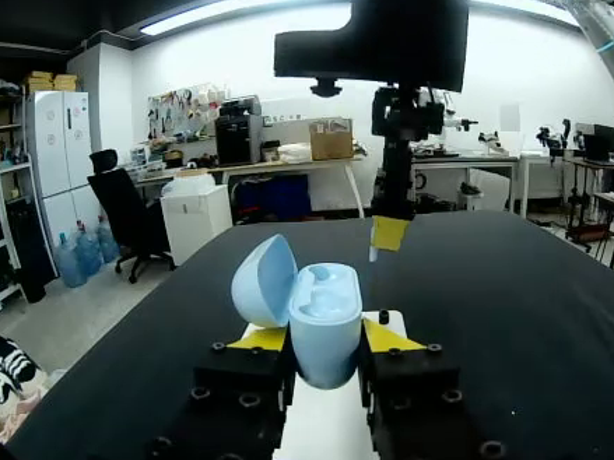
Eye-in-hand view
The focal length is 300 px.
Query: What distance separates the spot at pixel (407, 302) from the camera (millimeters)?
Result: 323 mm.
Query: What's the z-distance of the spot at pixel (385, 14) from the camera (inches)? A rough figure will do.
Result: 5 in.
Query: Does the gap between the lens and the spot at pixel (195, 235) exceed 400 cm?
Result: No.
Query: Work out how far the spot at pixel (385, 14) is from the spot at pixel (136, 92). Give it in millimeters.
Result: 4147 mm.
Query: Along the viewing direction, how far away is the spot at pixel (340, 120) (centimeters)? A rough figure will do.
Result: 231 cm.
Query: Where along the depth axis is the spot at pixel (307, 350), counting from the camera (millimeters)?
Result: 96 mm.
